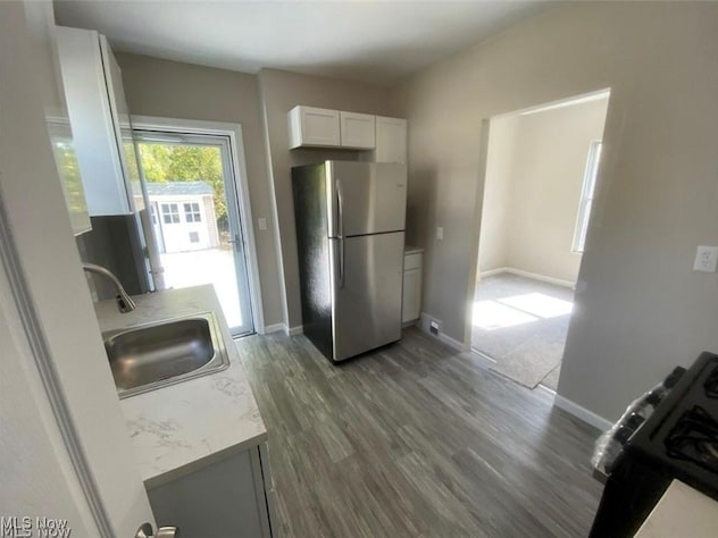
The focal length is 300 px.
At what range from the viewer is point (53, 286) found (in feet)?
1.15

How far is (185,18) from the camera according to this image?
1.76 m

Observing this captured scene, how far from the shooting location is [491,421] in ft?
6.37

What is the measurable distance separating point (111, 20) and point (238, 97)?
93cm

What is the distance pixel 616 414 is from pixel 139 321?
278 centimetres

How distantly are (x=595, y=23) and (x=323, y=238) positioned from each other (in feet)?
6.77

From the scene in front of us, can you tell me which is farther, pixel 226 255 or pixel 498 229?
pixel 498 229

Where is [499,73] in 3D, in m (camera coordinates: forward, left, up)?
(2.08, -0.99, 1.38)

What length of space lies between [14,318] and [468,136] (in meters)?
2.66

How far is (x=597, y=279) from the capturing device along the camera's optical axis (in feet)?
5.76

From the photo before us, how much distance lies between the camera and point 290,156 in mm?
2725

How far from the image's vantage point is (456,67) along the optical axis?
2378mm

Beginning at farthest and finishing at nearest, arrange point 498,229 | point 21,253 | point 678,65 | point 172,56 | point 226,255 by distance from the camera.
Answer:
point 498,229, point 226,255, point 172,56, point 678,65, point 21,253

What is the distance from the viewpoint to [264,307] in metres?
3.10

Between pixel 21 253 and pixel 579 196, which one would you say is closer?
pixel 21 253

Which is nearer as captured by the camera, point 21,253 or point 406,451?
point 21,253

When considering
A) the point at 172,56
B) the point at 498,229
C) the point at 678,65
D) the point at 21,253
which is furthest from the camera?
the point at 498,229

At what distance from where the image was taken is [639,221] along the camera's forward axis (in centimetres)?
156

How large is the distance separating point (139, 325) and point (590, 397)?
267cm

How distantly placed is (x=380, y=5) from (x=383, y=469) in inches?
103

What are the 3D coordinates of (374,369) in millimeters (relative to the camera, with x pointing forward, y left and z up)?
(2529, -132, -861)

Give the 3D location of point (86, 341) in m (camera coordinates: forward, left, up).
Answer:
(0.41, 0.38, -0.10)

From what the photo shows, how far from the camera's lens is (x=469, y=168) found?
7.88 feet
